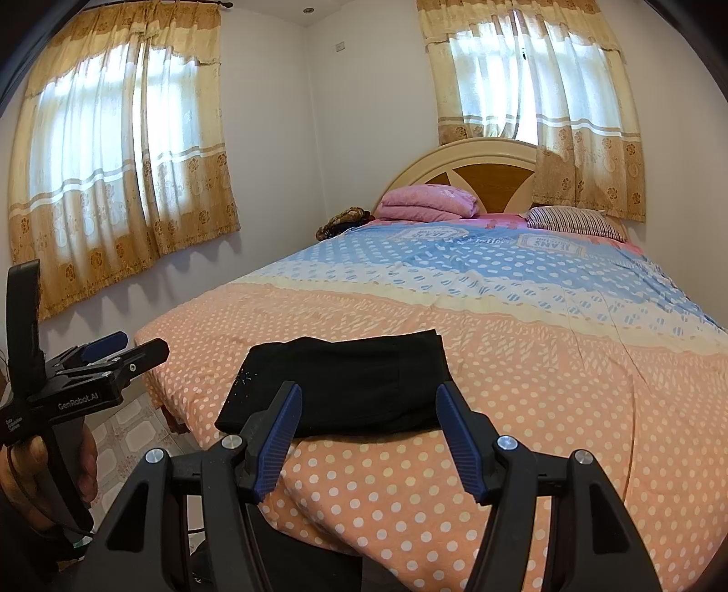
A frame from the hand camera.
Question: depth of the spot at x=528, y=298
Report lengths in meters. Roughly is fine.
Answer: 0.5 m

Question: I need the actual distance from the spot at x=528, y=298 to the spot at x=432, y=250, not the on-screen one. Report lengths in meters. Roughly is fine.
Answer: 0.5 m

Question: Less than 0.8 m between the lens and the spot at x=428, y=159?
Answer: nope

Question: Tell me the distance from the viewpoint to the spot at x=543, y=153. Report lengths in meters. Roughly is fine.
Answer: 1.3 m

Question: Quick one: depth of the spot at x=356, y=76? Report lengths in meters. Roughly is fine.
Answer: 1.7 m

Question: Depth estimate for the spot at x=392, y=423, please. Report lengths in meters. Roughly is fine.
Answer: 0.3 m

Question: In this picture, how far from the camera is the spot at x=365, y=123? Report lengths in meters. Roughly is fine.
Answer: 1.9 m

